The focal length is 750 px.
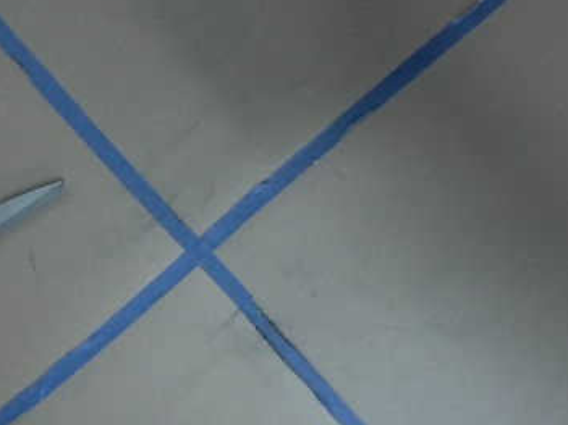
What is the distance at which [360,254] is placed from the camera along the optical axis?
39.3 cm

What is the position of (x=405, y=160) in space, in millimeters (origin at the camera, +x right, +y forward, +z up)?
(63, 385, 27)

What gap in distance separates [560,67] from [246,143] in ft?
0.539

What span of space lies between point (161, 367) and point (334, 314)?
0.098 metres

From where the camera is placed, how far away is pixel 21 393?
41.0 centimetres

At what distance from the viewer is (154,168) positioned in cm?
39.0

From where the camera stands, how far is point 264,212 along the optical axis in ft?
1.283

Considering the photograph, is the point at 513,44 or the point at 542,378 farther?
the point at 542,378

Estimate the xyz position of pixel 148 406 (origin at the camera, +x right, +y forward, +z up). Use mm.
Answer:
(-74, 409, -106)

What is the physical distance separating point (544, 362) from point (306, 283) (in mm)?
136

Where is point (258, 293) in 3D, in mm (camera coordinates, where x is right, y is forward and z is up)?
(-14, 398, -43)

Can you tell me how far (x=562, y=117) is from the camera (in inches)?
14.92

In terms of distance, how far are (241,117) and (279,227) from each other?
0.197 feet

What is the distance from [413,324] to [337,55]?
0.147m

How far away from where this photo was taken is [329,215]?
390 millimetres

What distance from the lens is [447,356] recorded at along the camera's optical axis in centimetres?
40.0

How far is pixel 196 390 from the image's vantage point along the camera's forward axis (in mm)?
407

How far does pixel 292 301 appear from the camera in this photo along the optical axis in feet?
1.306

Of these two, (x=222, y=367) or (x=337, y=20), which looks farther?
(x=222, y=367)

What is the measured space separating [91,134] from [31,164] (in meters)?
0.035
